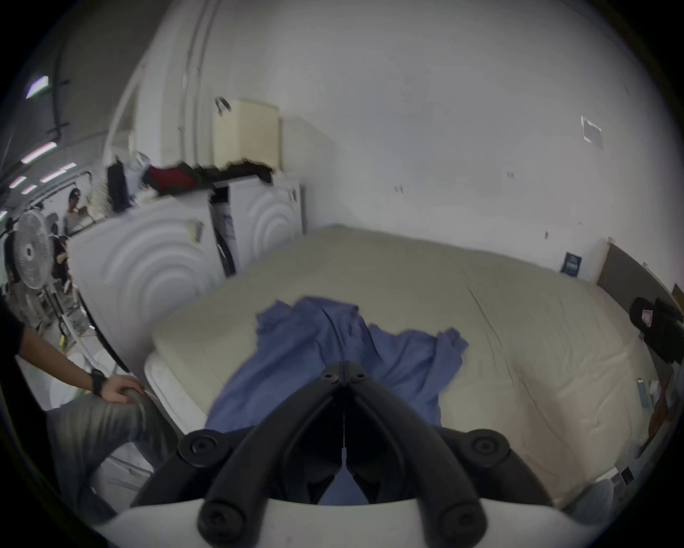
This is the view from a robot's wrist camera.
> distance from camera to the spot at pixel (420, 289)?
55.5 cm
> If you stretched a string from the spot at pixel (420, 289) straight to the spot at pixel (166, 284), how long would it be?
74.9 cm
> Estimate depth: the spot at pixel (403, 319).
45.0 cm
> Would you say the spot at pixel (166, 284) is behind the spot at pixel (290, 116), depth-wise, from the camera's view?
No
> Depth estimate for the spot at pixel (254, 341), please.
38.0 cm
